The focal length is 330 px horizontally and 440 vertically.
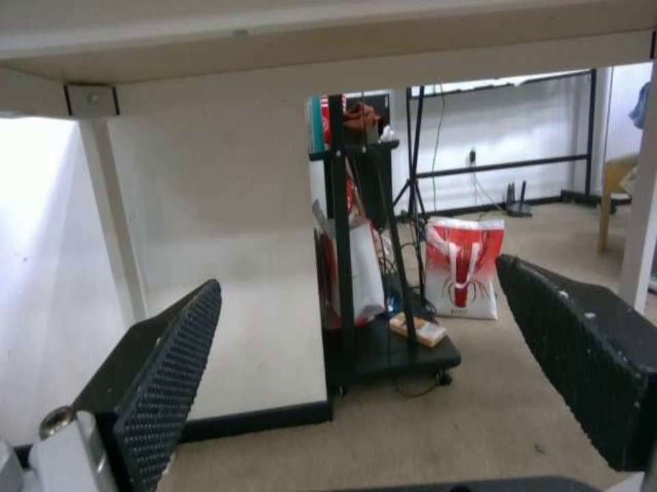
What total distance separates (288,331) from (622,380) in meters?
0.85

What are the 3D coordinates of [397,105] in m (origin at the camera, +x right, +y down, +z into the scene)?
(0.560, -0.891, 2.711)

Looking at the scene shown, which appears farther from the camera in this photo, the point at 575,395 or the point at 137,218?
the point at 137,218

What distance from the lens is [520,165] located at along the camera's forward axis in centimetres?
274.5

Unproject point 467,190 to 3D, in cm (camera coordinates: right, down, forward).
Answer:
(123.1, -40.5, 295.4)

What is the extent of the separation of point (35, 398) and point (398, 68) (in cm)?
110.4

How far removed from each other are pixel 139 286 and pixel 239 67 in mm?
465

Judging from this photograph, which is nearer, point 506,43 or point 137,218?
point 506,43

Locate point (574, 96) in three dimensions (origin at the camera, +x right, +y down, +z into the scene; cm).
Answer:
(213.2, -101.2, 285.5)

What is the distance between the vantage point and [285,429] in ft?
3.07

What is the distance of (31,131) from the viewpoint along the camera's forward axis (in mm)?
755

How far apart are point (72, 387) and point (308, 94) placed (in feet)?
2.78

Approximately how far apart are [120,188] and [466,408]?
1008mm

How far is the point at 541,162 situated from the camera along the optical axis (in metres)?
2.76

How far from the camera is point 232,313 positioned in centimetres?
87.1

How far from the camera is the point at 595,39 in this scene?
680 mm

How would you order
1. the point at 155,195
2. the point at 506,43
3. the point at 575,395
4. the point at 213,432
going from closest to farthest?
the point at 575,395
the point at 506,43
the point at 155,195
the point at 213,432

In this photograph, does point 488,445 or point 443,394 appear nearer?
point 488,445

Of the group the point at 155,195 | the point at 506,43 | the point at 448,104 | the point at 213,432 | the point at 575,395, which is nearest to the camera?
the point at 575,395

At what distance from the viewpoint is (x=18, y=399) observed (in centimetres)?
86.8

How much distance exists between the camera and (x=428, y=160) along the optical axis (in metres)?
2.89

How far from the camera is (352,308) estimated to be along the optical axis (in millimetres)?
1030

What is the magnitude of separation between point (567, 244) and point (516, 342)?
122.0 cm
